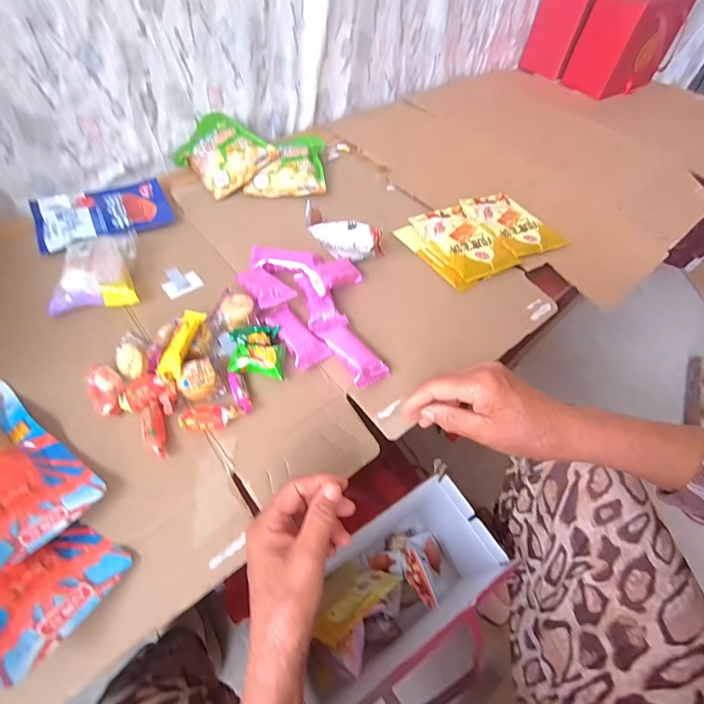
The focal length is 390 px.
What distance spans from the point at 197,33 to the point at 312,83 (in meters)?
0.228

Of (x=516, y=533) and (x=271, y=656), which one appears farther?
(x=516, y=533)

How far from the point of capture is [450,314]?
51.2 centimetres

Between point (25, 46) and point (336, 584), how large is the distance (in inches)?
32.05

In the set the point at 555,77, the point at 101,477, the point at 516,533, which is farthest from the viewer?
the point at 555,77

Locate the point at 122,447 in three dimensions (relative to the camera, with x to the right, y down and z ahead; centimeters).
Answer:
(-22.1, 9.2, 37.7)

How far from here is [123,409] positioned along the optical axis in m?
0.402

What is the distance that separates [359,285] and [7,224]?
53.6 centimetres

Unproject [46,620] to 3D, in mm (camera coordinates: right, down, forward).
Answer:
(-224, 197, 288)

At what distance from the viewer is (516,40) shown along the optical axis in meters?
1.049

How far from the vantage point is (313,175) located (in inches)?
25.12

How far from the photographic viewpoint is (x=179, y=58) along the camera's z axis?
59.9 centimetres

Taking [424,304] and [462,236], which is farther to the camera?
[462,236]

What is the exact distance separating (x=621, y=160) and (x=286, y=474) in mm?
843

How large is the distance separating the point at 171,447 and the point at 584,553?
420mm

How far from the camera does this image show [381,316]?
0.498 meters

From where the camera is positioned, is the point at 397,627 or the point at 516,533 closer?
the point at 516,533

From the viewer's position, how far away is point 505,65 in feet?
3.593

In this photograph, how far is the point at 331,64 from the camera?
0.750 m

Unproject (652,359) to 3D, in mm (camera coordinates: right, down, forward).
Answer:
(823, 19, 1071)

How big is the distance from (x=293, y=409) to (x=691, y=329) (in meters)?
1.328

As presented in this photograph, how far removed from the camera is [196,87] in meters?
0.639

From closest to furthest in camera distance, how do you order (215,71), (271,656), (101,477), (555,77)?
(271,656)
(101,477)
(215,71)
(555,77)
